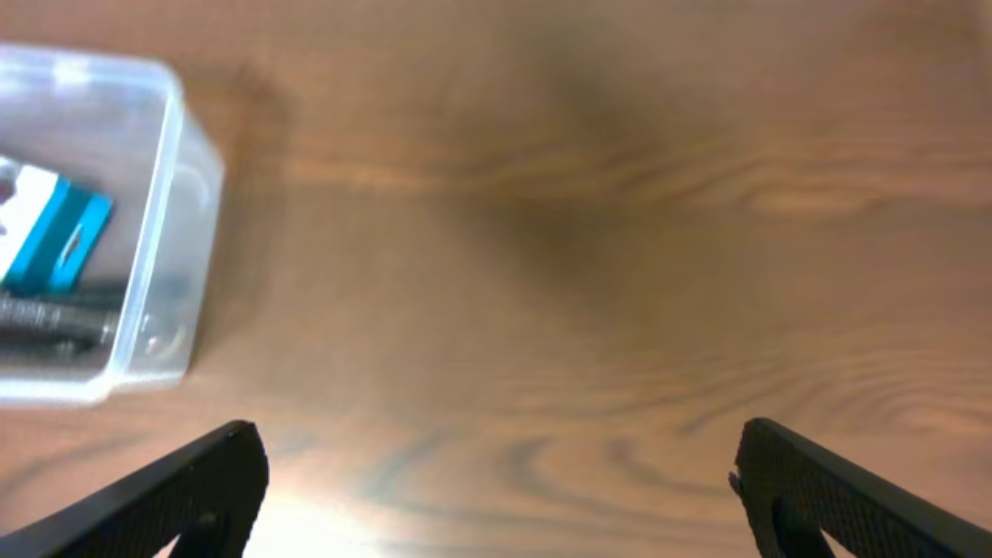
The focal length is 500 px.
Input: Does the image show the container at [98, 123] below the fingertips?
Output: No
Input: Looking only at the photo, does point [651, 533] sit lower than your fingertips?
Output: Yes
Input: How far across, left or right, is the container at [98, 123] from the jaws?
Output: Left: 29.2 centimetres
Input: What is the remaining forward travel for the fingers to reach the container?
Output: 30.6 centimetres
